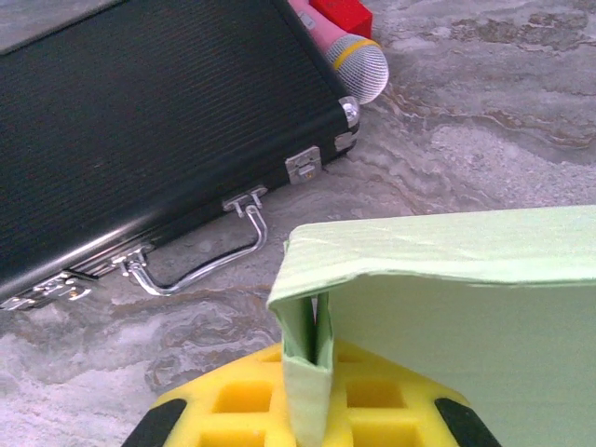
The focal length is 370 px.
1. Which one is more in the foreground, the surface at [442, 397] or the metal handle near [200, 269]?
the surface at [442, 397]
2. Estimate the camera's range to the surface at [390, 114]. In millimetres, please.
Roughly 320 mm.
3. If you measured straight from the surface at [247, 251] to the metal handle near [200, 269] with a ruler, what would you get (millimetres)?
About 38 mm apart.
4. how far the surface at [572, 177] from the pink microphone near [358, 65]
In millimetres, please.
Somewhere around 191 mm.
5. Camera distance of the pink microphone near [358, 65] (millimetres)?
Estimated at 282 mm.
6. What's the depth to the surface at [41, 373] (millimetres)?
Its depth is about 279 mm.
